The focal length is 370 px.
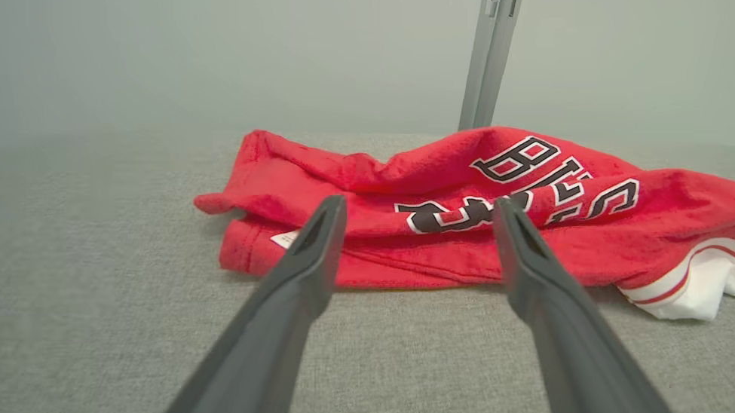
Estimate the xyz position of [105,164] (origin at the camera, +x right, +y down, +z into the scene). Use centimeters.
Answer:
(-23.9, -3.9, 35.1)

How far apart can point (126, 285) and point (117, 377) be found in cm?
6.2

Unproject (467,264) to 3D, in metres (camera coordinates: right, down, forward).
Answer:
(0.065, 0.038, 0.236)

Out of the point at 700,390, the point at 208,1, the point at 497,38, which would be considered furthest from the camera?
the point at 497,38

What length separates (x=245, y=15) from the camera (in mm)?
613

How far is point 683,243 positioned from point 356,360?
0.219 metres

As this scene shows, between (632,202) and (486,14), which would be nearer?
(632,202)

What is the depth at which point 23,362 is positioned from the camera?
0.198 meters

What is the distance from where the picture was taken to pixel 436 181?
0.282 meters

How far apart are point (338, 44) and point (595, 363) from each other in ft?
2.199

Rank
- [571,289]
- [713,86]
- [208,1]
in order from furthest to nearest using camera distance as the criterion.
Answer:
[713,86], [208,1], [571,289]

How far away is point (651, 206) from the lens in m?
0.235

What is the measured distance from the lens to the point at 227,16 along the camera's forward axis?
0.613 m

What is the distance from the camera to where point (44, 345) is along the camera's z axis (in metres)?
0.206

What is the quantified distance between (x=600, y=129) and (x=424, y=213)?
0.741m

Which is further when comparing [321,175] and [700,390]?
[321,175]

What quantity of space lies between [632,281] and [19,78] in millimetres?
929

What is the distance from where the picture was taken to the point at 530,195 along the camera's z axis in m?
0.232

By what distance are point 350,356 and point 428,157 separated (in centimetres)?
14.3

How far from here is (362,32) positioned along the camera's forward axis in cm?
63.4

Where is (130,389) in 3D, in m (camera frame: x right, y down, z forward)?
(-0.116, 0.089, 0.189)

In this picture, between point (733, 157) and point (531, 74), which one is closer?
point (733, 157)

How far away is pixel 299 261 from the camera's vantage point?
83 millimetres
